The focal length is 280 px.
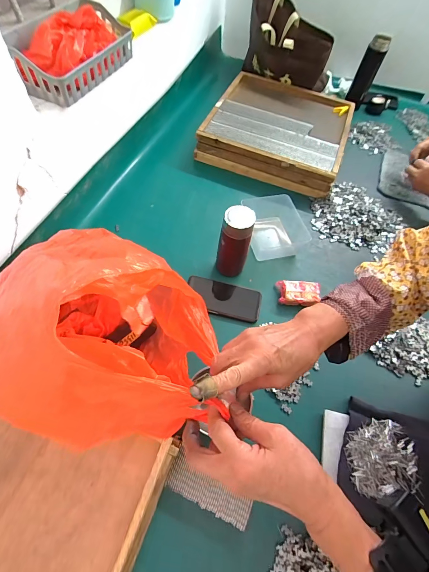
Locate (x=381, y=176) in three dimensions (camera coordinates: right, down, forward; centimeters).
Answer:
(49.6, -32.5, 83.9)

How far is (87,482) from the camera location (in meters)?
0.39

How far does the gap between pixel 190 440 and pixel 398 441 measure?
406 mm

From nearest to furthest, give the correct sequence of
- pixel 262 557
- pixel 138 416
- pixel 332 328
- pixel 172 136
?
pixel 138 416, pixel 332 328, pixel 262 557, pixel 172 136

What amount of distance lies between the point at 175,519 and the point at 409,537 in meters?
0.32

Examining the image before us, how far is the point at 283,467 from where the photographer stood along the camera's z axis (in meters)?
0.25

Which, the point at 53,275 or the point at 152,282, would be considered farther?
the point at 152,282

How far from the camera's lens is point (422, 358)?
568 mm

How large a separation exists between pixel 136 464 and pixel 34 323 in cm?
27.0

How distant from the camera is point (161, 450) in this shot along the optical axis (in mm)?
399

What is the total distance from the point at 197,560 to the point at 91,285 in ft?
1.39

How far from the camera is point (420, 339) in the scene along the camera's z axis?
1.924 ft

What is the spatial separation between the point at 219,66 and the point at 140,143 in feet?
1.75

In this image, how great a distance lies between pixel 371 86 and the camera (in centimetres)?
96.8

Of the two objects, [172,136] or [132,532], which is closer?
[132,532]

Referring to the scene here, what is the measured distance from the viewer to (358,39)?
0.90 metres

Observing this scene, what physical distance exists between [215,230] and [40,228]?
38.9 centimetres

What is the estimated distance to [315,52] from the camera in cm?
84.0

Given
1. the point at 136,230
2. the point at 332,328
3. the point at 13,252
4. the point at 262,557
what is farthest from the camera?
the point at 136,230

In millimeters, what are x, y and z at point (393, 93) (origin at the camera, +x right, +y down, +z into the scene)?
(643, -693, 1017)

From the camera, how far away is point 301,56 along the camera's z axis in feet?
2.75

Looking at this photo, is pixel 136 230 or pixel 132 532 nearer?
pixel 132 532

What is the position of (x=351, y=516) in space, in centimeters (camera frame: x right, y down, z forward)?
(11.5, 19.3, 23.6)
